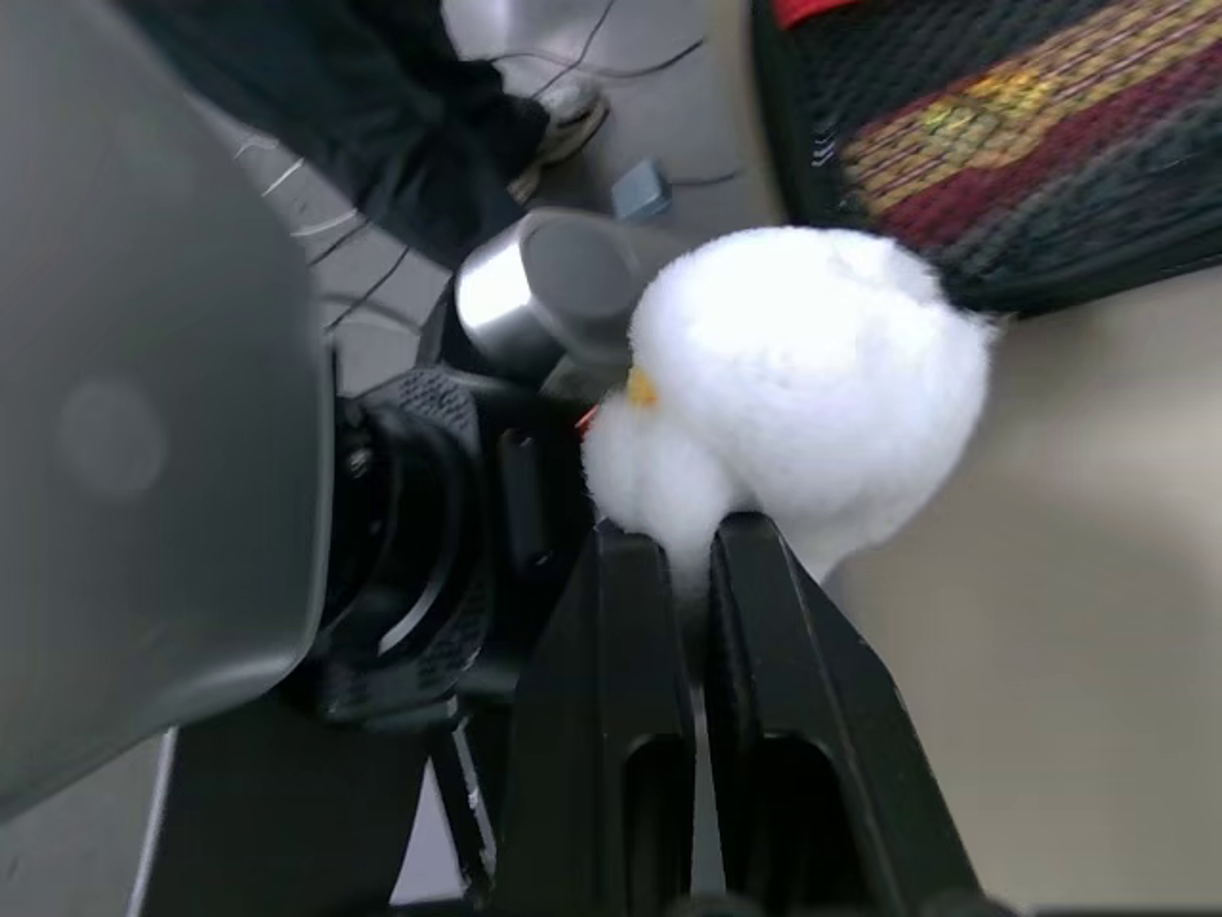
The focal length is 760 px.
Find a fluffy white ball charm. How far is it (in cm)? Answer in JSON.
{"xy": [802, 390], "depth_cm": 7.7}
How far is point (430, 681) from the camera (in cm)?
10.7
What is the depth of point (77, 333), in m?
0.070
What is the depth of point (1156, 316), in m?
0.136
